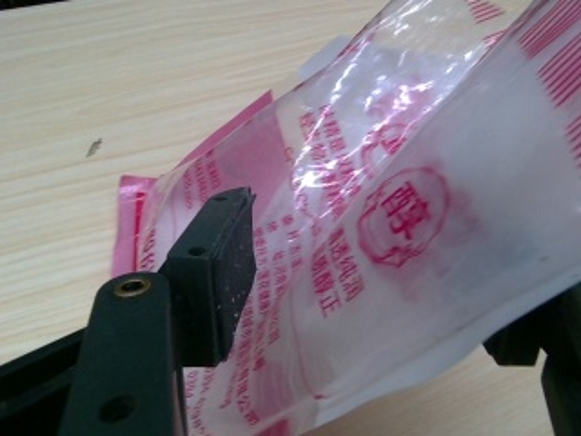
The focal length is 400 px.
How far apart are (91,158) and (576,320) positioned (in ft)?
0.81

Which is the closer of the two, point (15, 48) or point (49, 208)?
point (49, 208)

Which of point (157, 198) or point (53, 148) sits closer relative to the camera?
point (157, 198)

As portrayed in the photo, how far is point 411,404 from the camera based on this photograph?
0.473ft

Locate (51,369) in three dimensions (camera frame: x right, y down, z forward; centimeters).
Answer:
(-4.1, 2.6, 7.1)

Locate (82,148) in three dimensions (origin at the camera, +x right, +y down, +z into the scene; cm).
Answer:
(-12.4, -4.2, 24.5)

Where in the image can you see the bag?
[445, 209]

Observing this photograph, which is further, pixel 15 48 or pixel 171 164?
pixel 15 48

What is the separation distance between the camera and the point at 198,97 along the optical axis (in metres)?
0.27

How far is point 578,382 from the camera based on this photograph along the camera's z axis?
63 mm

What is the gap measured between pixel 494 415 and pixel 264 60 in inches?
10.37

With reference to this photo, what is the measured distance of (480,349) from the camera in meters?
0.15

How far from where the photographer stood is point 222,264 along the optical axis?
8.0 centimetres

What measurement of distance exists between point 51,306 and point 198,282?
0.14 m

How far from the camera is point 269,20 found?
334 mm

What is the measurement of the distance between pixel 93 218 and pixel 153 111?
88mm

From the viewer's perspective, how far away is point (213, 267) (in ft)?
0.25

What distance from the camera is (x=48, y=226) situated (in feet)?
0.69
